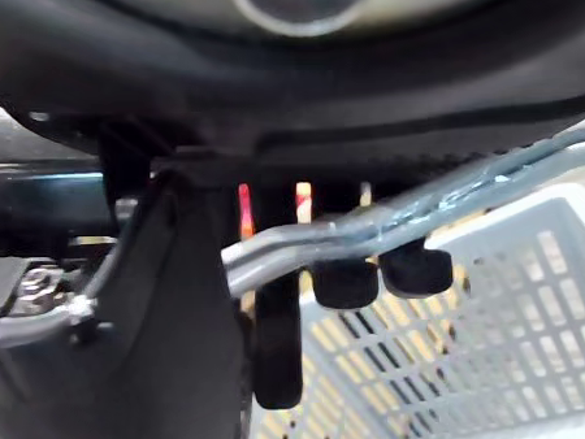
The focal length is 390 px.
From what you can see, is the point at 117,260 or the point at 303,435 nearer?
the point at 117,260

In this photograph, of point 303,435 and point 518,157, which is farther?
point 303,435

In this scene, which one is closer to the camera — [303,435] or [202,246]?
[202,246]

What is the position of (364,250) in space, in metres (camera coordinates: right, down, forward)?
(0.018, 0.008, 0.098)

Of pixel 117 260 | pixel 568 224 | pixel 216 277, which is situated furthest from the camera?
pixel 568 224

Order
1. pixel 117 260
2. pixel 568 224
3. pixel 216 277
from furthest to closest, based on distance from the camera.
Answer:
pixel 568 224 → pixel 216 277 → pixel 117 260

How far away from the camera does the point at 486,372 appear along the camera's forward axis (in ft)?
1.07

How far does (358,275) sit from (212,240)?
5.5 centimetres

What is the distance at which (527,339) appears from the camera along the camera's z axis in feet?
1.00

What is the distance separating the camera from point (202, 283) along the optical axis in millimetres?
69

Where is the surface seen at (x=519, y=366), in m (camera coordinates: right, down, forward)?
(0.176, 0.115, 0.317)

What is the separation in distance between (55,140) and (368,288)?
8.9 centimetres

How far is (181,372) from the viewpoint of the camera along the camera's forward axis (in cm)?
6.3

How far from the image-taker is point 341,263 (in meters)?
0.11

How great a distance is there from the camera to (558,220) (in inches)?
10.25

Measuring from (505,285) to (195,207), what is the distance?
28.5 cm

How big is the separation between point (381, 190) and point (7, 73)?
3.12 inches

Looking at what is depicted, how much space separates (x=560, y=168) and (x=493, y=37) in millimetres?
53

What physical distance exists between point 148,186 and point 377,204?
2.24 inches

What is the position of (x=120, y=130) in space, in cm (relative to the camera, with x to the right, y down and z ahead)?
(-2.7, -1.4, 6.1)

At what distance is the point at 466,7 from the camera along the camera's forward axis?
0.05m

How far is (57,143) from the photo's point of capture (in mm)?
60

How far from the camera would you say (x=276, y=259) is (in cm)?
9.4
